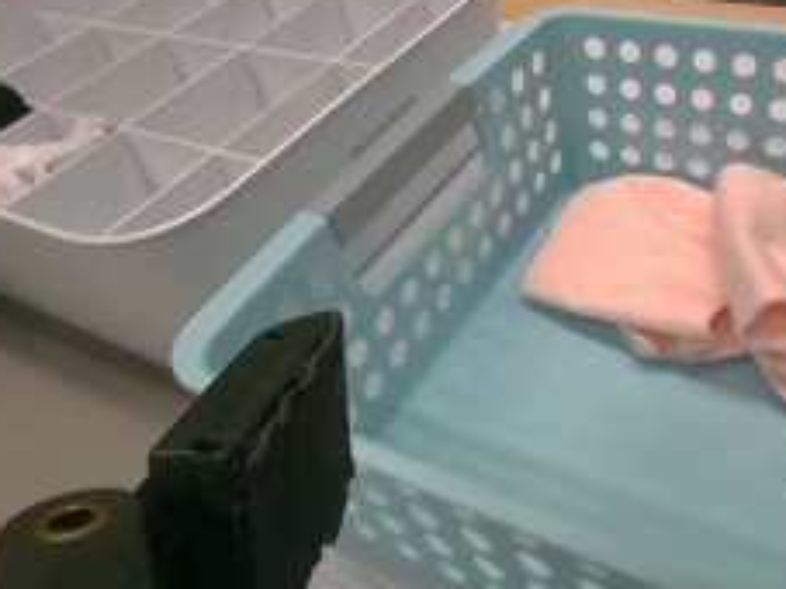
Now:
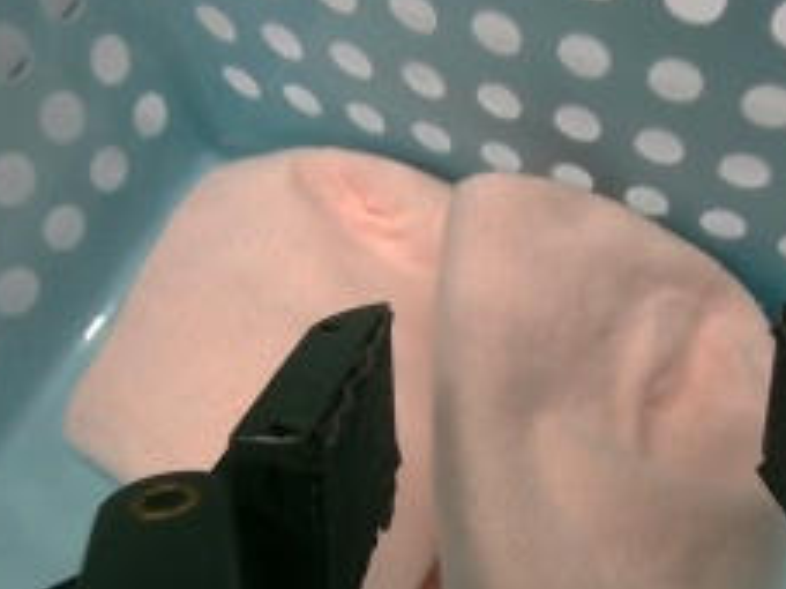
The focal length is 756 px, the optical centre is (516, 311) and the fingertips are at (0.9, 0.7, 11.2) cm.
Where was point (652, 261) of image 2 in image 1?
out of view
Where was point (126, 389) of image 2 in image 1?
[553, 265]
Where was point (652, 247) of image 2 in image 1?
out of view
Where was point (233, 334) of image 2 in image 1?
[609, 241]
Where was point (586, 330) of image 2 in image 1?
out of view
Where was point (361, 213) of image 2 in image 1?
[662, 202]
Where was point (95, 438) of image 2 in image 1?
[538, 285]
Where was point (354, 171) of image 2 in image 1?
[658, 184]
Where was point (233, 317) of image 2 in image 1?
[608, 234]
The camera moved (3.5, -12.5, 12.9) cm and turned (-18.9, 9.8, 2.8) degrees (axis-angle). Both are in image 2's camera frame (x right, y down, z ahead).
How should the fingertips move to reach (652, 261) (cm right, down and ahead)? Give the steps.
Match in image 1: out of view, so can't triangulate
Depth ≈ 13.3 cm
Right of the camera = (x − centre x) × depth / focal length = (652 − 516) × 13.3 / 756 = 2.4 cm
Down from the camera = (y − centre y) × depth / focal length = (261 − 311) × 13.3 / 756 = -0.9 cm
From the fingertips = (right, down, depth) − fingertips = (2.4, -0.9, 13.3) − (0.9, 0.7, 11.2) = (1.5, -1.6, 2.1) cm
Between the fingers? no
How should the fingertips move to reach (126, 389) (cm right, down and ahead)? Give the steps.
Match in image 1: (553, 265)
Lens distortion: small
With the camera's turn undone = (553, 265) rotated by (18.9, -9.8, -2.8) degrees = (411, -1)
Shift in y = -1 − 389 = -390 px
Pixels from centre = -1 − 311 = -312 px
Depth = (focal length × move down − pixels from centre × move ahead) / shift = (756 × (-12.5) − (-312) × 12.9) / (-390) = (-9450 − (-4024.8)) / (-390) = -5425.2 / (-390) = 13.9 cm
Right of the camera = (x − centre x) × depth / focal length = (126 − 516) × 13.9 / 756 = -7.2 cm
Down from the camera = (y − centre y) × depth / focal length = (389 − 311) × 13.9 / 756 = 1.4 cm
From the fingertips = (right, down, depth) − fingertips = (-7.2, 1.4, 13.9) − (0.9, 0.7, 11.2) = (-8.1, 0.7, 2.7) cm
Between the fingers? no
